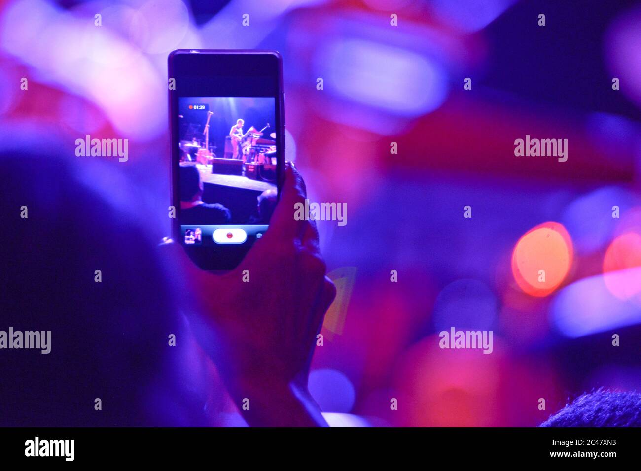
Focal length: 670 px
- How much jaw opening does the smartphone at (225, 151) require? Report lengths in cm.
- 7.1 centimeters
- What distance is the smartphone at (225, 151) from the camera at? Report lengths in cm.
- 42.6 centimeters
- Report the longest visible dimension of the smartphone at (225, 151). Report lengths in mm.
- 139 millimeters
